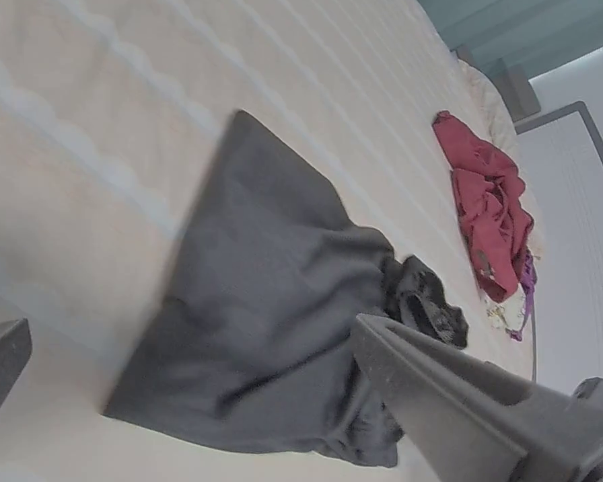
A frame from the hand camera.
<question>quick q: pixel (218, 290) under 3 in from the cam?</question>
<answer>nope</answer>
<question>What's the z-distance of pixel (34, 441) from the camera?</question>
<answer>about 11 cm</answer>
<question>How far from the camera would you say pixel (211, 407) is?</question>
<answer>about 17 cm</answer>
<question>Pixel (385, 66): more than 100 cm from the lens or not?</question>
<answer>nope</answer>
